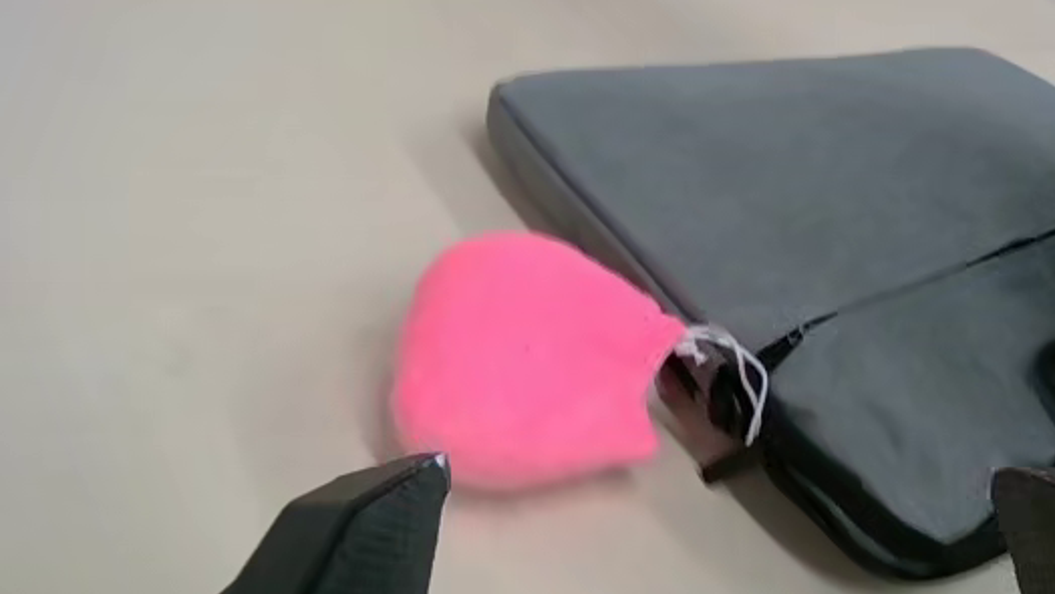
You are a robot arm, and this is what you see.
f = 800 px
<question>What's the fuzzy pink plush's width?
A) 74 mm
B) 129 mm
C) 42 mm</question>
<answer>A</answer>
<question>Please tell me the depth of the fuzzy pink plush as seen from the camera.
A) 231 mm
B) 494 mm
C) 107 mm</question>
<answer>A</answer>
